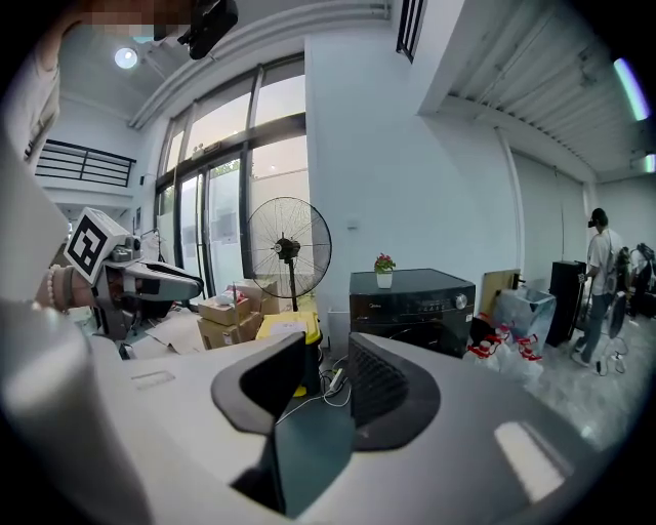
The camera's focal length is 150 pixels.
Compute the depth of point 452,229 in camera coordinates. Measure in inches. 45.0
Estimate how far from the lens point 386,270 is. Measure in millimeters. 657
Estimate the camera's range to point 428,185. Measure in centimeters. 114.1
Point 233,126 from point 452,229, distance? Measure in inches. 121.2
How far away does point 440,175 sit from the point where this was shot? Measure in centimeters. 110.7
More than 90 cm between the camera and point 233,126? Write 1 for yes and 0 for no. 1
